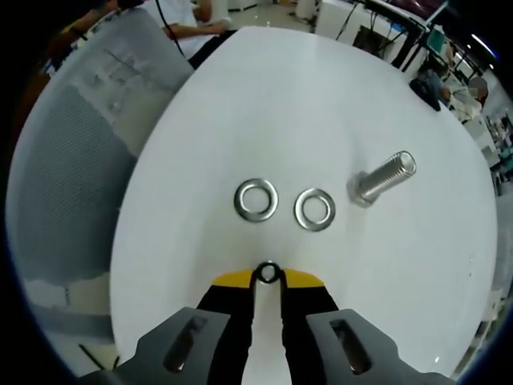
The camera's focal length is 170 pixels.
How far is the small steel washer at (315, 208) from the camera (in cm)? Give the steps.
True span ≈ 3.6 cm
Edges: (315, 188), (315, 231)
Span in pixels = 231 - 188 = 43 px
Distance from the camera = focal length × true span / span in pixels = 170 × 3.6 / 43 = 14.2 cm
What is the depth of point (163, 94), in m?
0.178
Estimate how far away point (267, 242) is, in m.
0.128
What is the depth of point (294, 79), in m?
0.182
